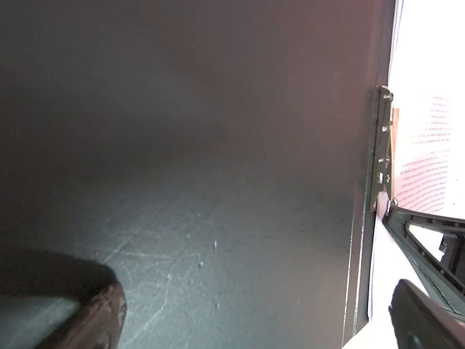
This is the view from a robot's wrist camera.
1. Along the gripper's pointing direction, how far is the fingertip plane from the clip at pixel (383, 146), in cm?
14.8 cm
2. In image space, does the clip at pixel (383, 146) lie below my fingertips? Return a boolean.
false
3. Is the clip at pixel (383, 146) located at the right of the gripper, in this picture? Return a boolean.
true
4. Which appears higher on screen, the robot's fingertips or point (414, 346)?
the robot's fingertips
